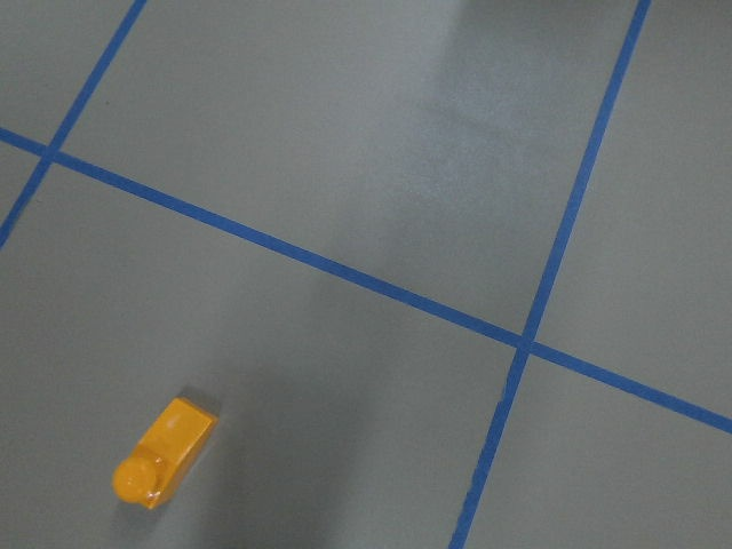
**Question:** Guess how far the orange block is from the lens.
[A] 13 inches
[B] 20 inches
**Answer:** [A]

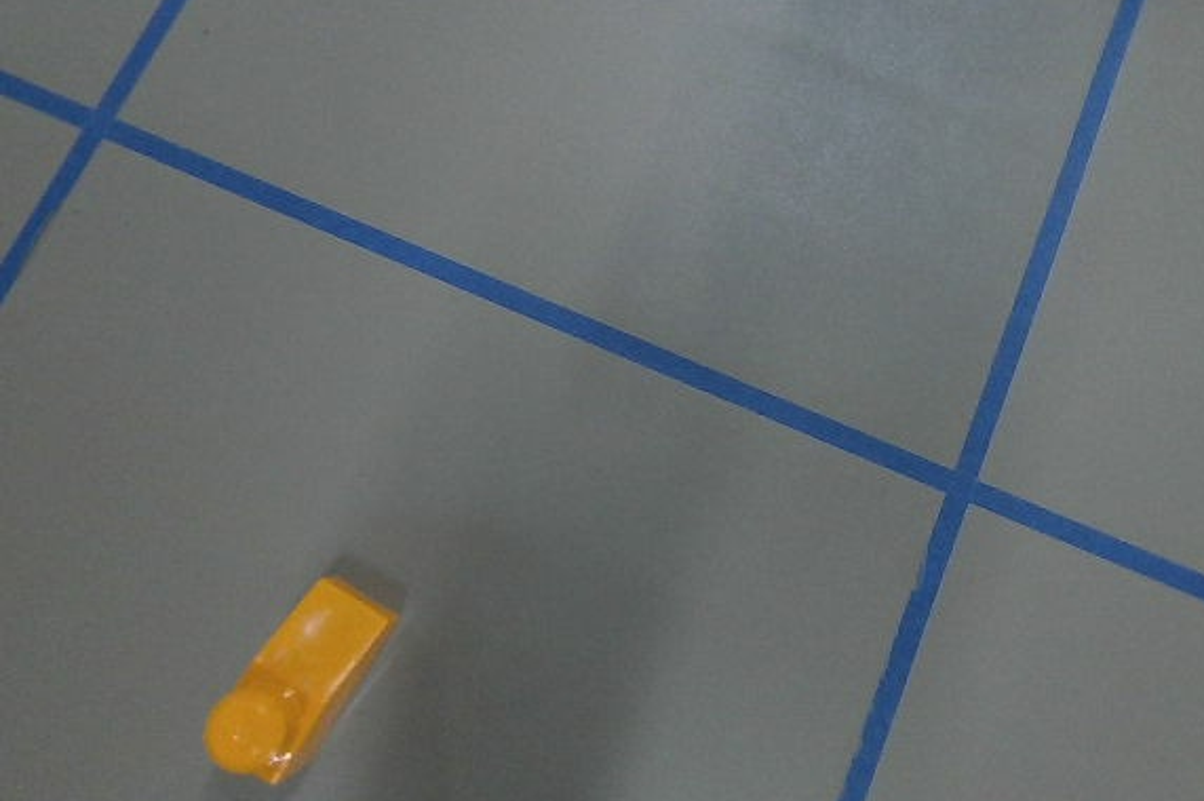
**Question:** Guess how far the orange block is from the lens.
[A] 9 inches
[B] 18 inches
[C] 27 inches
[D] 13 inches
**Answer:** [D]

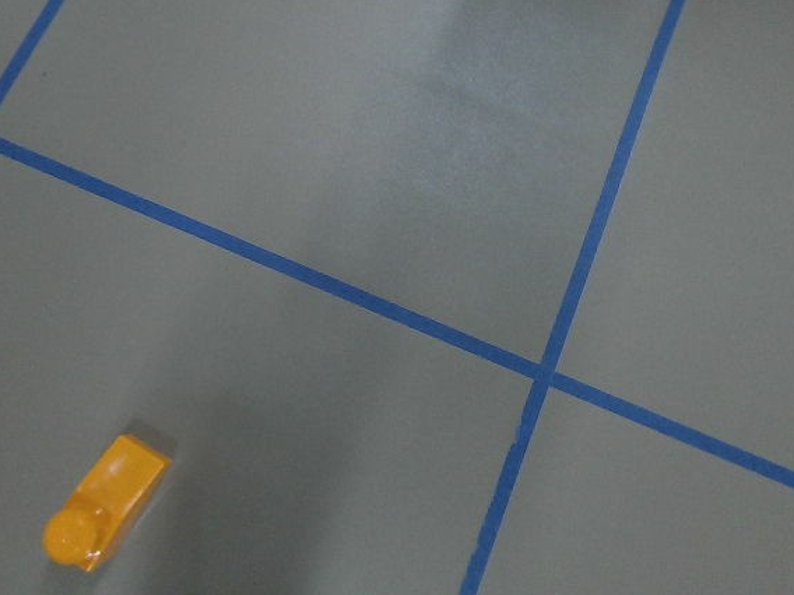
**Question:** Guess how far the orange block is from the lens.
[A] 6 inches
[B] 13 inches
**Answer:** [B]

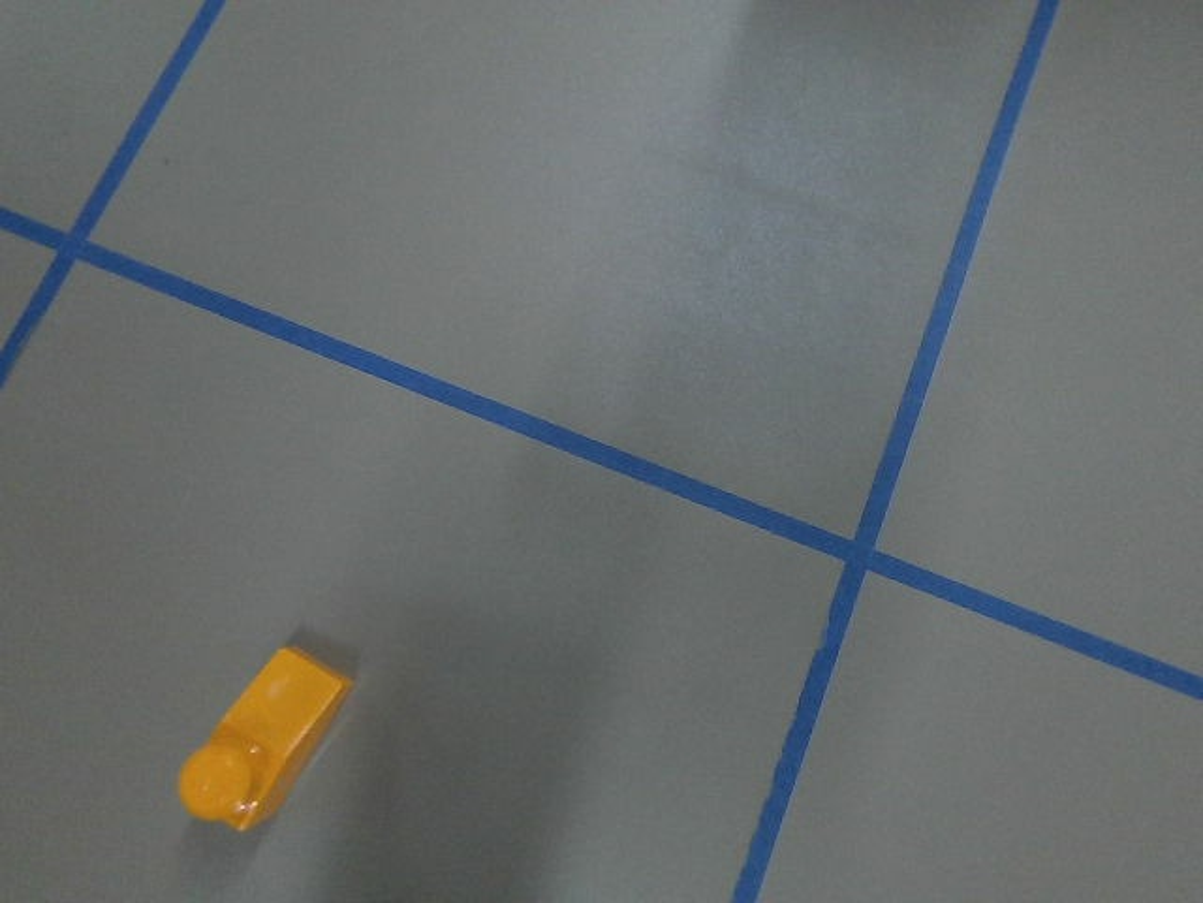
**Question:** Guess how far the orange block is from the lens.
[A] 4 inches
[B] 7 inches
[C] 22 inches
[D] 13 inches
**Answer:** [D]

